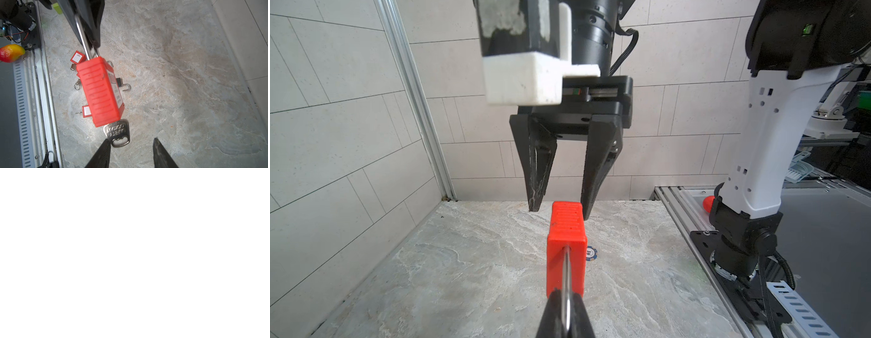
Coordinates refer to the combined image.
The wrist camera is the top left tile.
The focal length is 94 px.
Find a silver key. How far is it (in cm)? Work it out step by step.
Location: (118, 133)
Edges: (106, 138), (129, 130)
Apparent size = √((129 - 106)² + (138 - 130)²) = 24 px
Actual size ≈ 2.2 cm
Depth = focal length · actual size / apparent size = 94 · 2.2 / 24 = 8.6 cm
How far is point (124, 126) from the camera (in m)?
0.089
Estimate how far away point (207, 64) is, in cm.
36.8
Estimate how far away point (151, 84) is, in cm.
36.1
